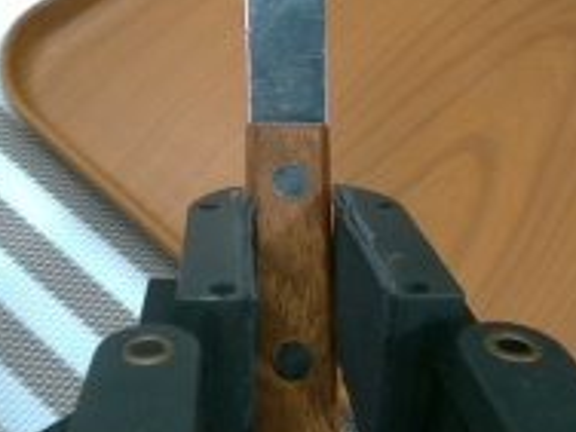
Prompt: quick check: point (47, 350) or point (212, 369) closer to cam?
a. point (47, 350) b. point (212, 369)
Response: b

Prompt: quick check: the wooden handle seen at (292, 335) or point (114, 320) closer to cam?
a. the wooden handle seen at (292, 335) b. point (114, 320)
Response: a

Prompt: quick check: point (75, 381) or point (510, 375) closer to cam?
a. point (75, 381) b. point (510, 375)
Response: b

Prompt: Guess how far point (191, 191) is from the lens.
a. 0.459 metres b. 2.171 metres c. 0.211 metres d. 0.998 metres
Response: c

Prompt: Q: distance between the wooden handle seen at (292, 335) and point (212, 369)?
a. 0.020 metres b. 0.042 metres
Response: a

